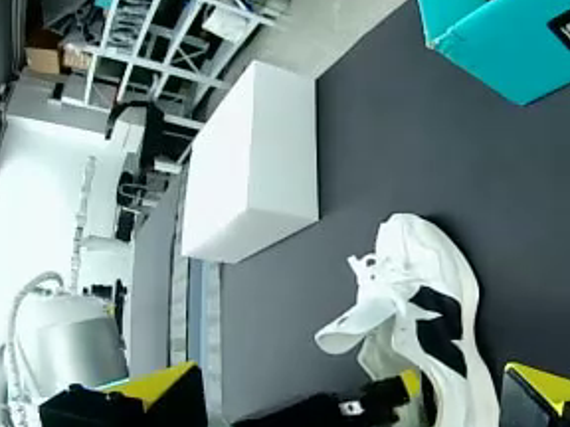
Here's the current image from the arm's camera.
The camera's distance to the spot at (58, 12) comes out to 2.92 m.
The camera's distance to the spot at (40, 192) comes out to 4.06 m.
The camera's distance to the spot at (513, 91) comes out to 0.37 m.
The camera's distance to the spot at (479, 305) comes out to 0.41 m.
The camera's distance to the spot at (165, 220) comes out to 1.94 m.
